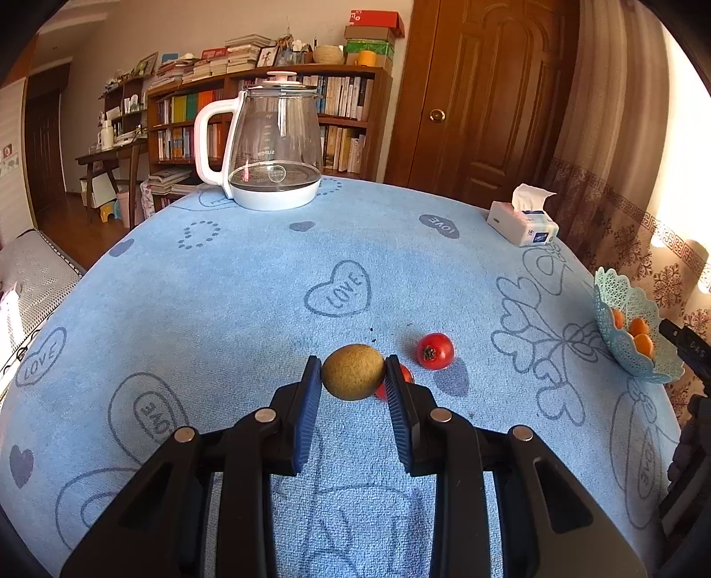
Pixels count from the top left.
Q1. Would you say the desk at (249, 302) sits under 10 cm away from the camera? Write 1 for yes and 0 for no.
A1. 0

Q2. Would you say the brown kiwi at (352, 372) sits under 5.3 cm away from the camera? Write 1 for yes and 0 for no.
A2. 0

Q3. Would you say the spot at (188, 379) sits under 40 cm away from the camera? Write 1 for yes and 0 for no.
A3. 1

